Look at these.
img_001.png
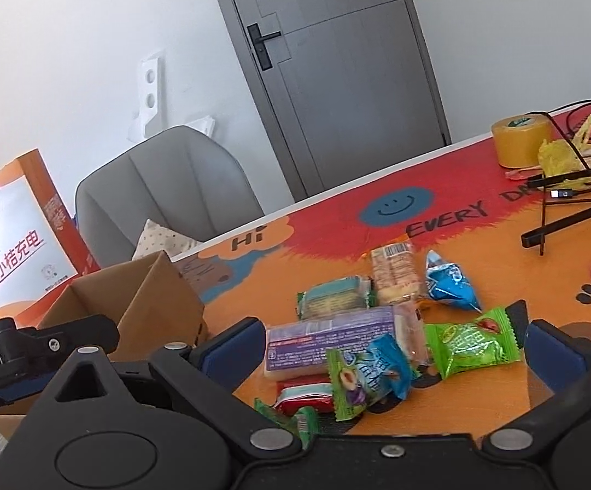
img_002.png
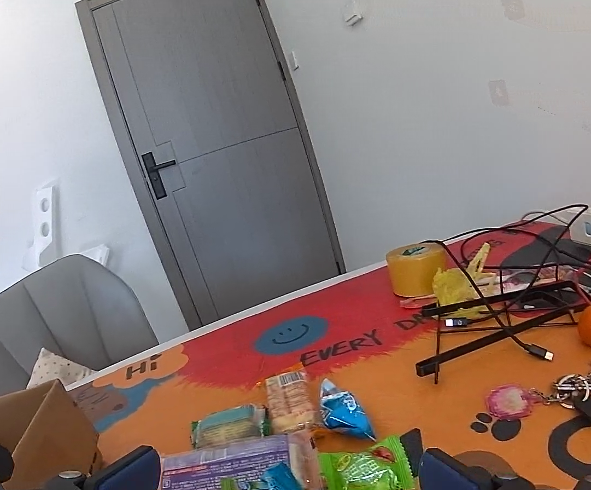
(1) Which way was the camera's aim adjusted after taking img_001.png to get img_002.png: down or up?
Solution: up
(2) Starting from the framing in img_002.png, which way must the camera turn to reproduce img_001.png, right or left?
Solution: left
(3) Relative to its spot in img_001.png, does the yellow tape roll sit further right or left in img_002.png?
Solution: left
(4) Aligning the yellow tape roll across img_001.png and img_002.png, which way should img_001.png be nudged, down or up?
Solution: down
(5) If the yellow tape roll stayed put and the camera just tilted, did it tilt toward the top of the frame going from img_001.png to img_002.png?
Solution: yes
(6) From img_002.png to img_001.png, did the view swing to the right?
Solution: no
